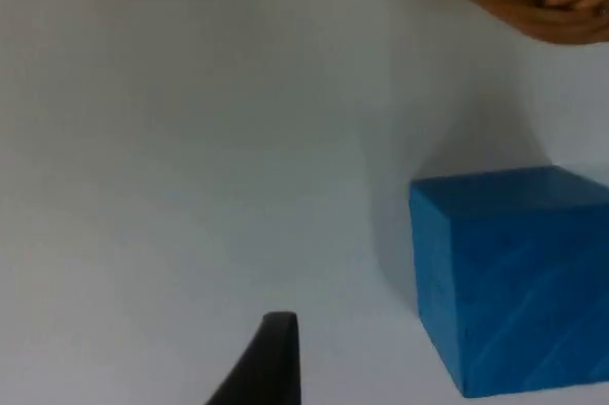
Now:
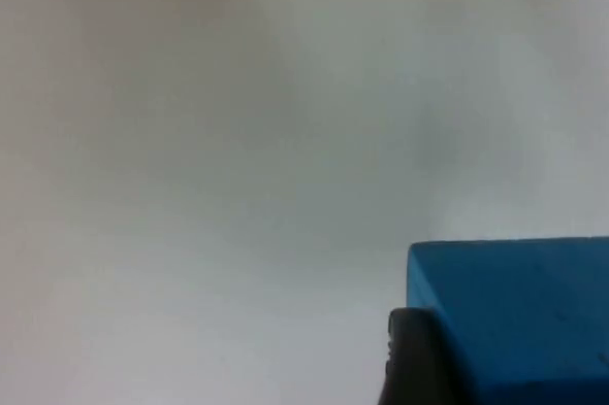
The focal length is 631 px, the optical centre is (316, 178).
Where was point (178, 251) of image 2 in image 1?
[192, 215]
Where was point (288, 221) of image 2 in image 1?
[310, 221]
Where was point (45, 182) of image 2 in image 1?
[88, 102]
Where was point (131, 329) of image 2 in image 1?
[115, 276]
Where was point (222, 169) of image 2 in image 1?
[266, 149]
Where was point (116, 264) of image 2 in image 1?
[125, 206]
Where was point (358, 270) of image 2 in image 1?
[359, 291]
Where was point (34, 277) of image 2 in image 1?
[37, 192]
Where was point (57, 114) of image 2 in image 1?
[126, 40]
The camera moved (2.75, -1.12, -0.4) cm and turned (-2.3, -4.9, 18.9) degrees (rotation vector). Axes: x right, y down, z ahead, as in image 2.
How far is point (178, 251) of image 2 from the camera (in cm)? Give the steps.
Same point in image 1: (192, 215)
Lens distortion: small
Corrected for the turn = (192, 215) rotated by (2.3, 4.9, -18.9) degrees = (261, 219)
Shift in x = 261 - 178 = 83 px
Pixels from centre = 261 - 316 = -55 px
Depth = (focal length * move right - pixels from centre * move ahead) / shift = (631 * 2.75 - (-55) * (-0.4)) / 83 = (1735.25 - 22) / 83 = 1713.25 / 83 = 20.6 cm
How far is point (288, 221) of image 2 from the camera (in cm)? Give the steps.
Same point in image 1: (310, 221)
Lens distortion: small
Corrected for the turn = (310, 221) rotated by (2.3, 4.9, -18.9) degrees = (373, 187)
Shift in x = 373 - 288 = 85 px
Pixels from centre = 373 - 316 = 57 px
Depth = (focal length * move right - pixels from centre * move ahead) / shift = (631 * 2.75 - 57 * (-0.4)) / 85 = (1735.25 - (-22.8)) / 85 = 1758.05 / 85 = 20.7 cm
